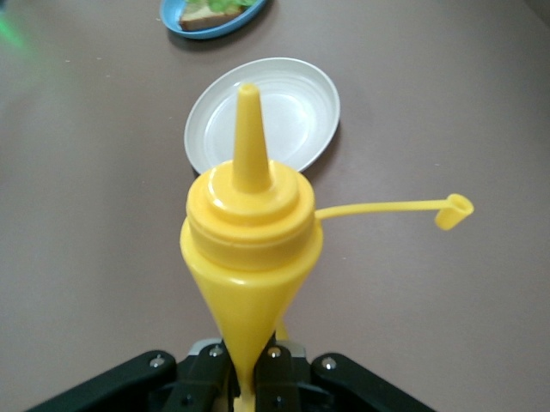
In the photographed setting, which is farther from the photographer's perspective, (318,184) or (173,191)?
(173,191)

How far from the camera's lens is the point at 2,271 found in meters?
0.448

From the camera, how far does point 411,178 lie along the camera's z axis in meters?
0.354

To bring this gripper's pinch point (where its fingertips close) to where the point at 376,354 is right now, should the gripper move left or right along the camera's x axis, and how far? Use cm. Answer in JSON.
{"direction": "right", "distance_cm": 9.9}

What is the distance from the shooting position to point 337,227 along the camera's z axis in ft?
1.155

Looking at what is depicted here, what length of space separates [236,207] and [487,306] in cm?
29.0

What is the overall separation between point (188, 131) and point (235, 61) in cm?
14.8

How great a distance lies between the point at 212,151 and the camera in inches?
16.91

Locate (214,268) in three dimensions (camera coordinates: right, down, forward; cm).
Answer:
(-1.8, 1.7, 9.4)

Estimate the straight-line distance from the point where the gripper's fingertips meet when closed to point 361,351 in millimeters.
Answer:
175

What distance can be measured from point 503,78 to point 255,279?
41.8 centimetres

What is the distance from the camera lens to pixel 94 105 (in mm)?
544

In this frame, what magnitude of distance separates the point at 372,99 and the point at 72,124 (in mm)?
470

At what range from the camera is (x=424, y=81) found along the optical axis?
1.306ft

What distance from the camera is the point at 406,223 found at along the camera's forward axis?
0.335 meters

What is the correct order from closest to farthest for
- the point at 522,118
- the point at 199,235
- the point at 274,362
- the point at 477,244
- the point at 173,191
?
the point at 199,235
the point at 274,362
the point at 477,244
the point at 522,118
the point at 173,191

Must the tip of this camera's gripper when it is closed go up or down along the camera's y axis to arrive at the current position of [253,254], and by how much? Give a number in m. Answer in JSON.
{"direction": "up", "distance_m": 0.047}

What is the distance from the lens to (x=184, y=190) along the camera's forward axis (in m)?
0.426

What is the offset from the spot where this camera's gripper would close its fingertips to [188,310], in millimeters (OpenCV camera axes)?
(-85, 51, 194)

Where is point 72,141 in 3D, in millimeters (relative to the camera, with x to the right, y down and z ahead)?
(-324, -105, 522)

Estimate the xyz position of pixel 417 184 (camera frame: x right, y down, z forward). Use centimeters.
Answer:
(14.7, -2.4, 34.9)

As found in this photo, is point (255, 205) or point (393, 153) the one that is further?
point (393, 153)

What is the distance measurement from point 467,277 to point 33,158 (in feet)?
2.049

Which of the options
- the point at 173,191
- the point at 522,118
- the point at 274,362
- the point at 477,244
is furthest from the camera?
the point at 173,191

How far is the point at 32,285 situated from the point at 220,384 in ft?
1.464

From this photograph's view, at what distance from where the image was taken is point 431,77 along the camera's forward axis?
39.8cm
